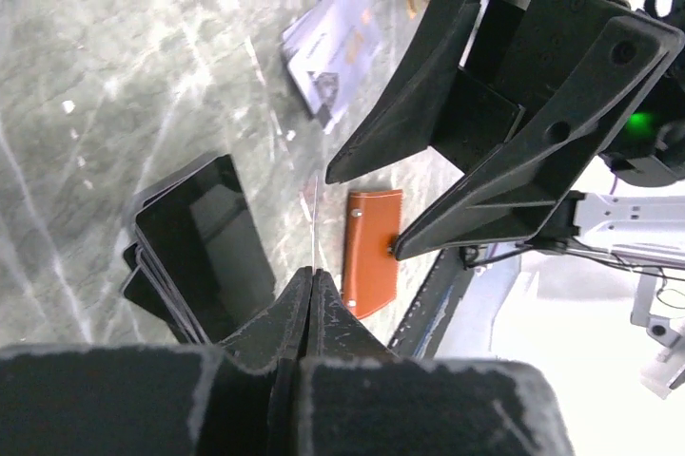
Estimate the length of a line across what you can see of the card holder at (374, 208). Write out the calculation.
Actual span ≈ 10.6 cm
Edge pixels: (368, 316), (375, 192)
Span in the image = √((375 − 368)² + (316 − 192)²) = 124 px
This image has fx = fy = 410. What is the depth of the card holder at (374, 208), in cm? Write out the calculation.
Distance = focal length × actual span / span in the image = 410 × 10.6 / 124 = 35.0 cm
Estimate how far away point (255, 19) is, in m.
0.220
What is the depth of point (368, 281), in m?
0.345
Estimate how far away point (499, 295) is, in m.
0.878
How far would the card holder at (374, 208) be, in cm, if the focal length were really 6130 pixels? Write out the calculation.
Distance = focal length × actual span / span in the image = 6130 × 10.6 / 124 = 524.0 cm
